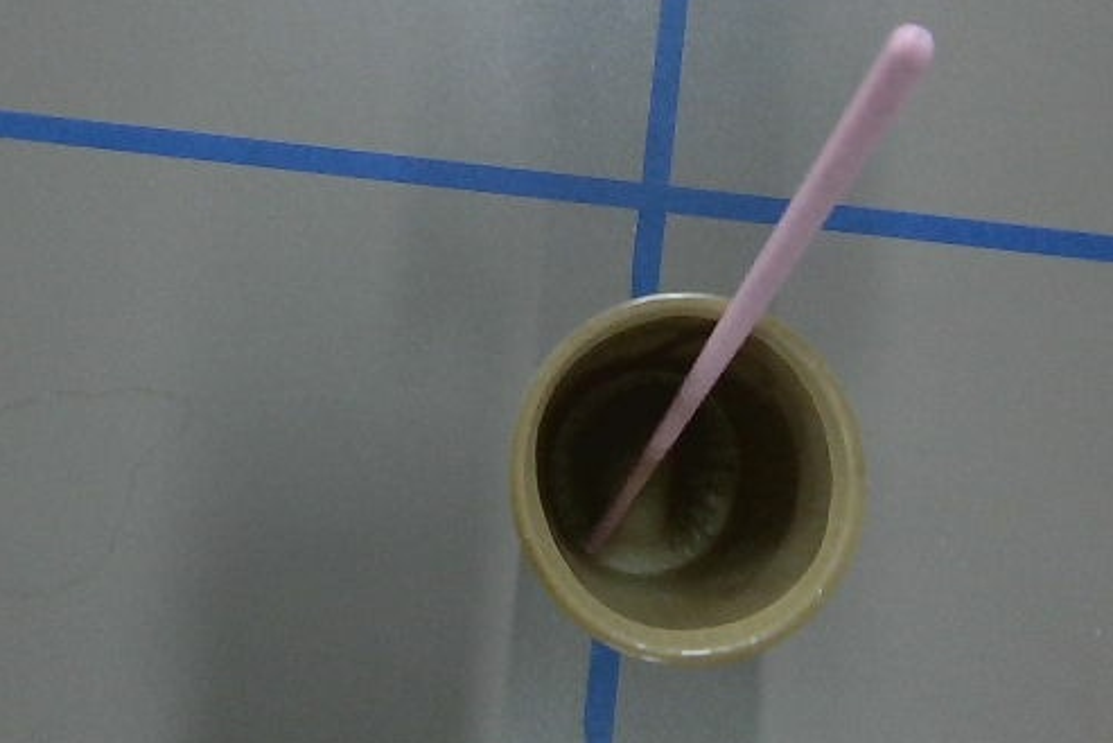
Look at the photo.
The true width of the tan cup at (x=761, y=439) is 79 mm.
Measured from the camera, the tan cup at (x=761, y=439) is 319 mm away.
